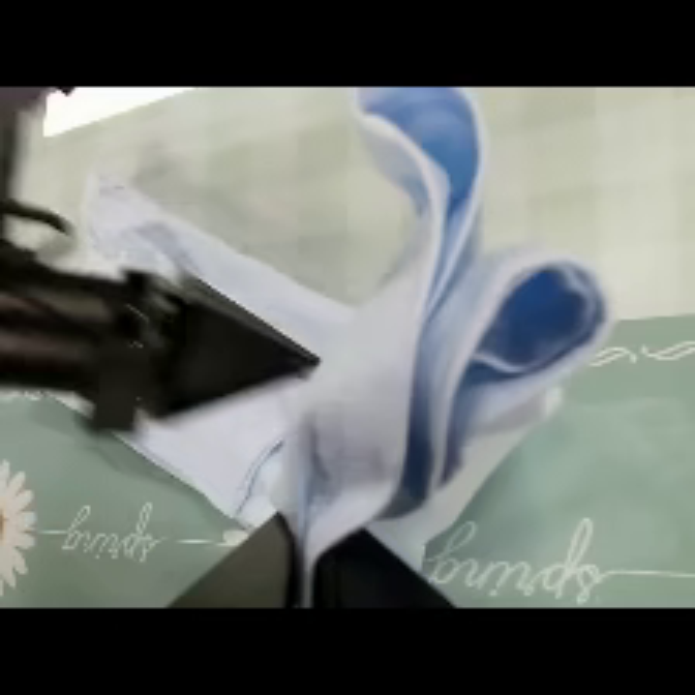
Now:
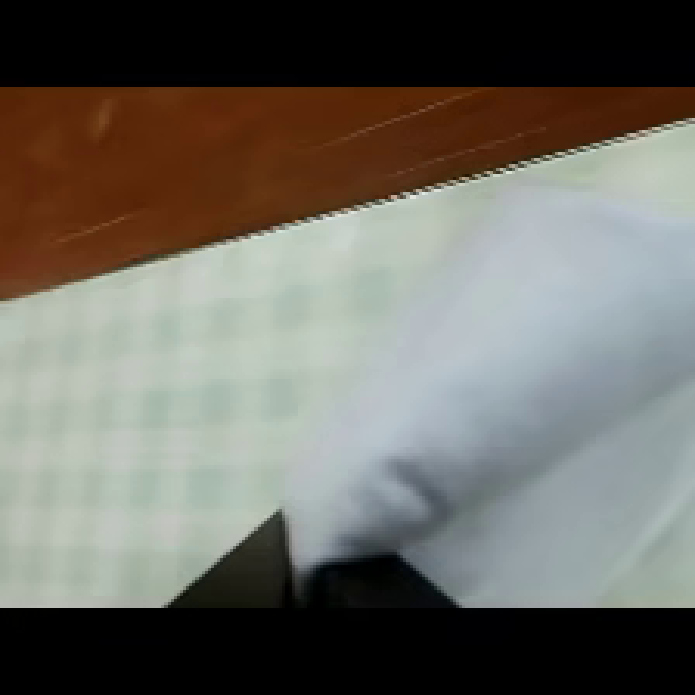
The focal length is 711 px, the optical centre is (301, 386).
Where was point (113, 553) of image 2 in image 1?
out of view
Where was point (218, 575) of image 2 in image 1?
on the gripper
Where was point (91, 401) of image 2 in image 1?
out of view
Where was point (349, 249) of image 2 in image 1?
out of view
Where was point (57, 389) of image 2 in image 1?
out of view
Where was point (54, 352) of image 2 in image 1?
out of view
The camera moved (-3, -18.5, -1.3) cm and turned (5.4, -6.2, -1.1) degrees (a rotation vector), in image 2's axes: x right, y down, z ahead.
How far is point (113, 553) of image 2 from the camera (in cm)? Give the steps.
Match in image 1: out of view, so can't triangulate
Estimated depth ≈ 69.3 cm
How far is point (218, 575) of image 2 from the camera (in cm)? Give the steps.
Match in image 1: it moves with the camera, so can't triangulate
Estimated depth ≈ 14.5 cm
